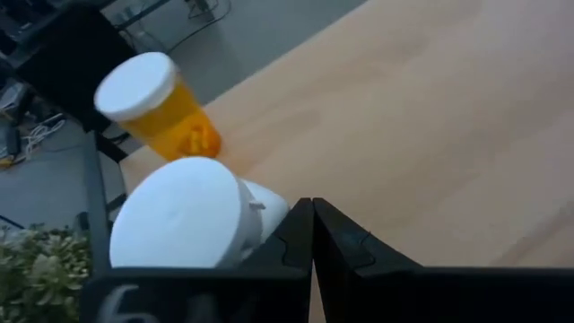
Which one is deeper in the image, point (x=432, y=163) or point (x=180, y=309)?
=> Point (x=432, y=163).
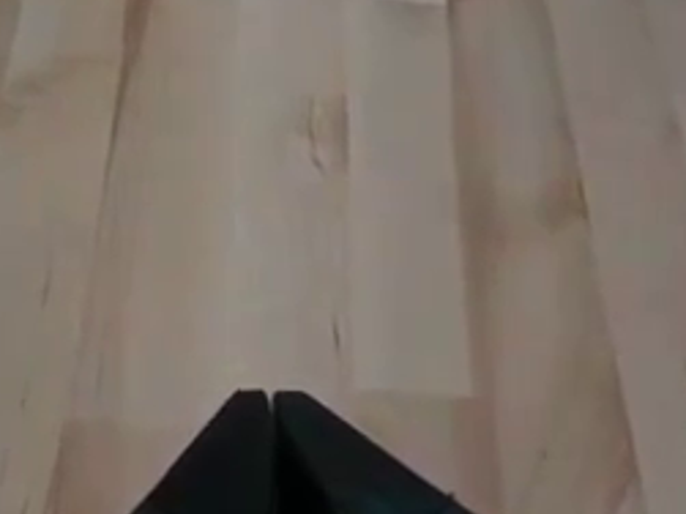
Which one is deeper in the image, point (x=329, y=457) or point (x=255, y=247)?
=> Point (x=255, y=247).
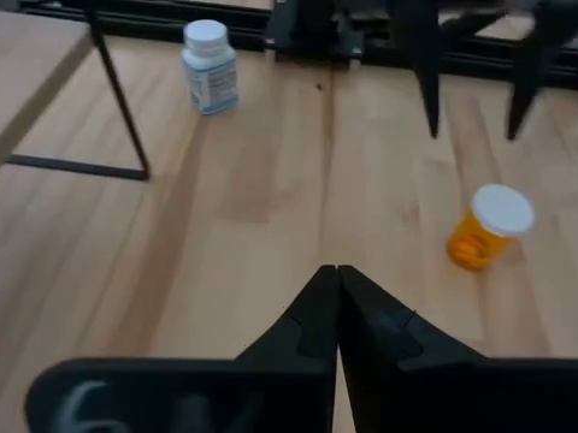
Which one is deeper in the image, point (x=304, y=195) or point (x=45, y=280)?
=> Point (x=304, y=195).
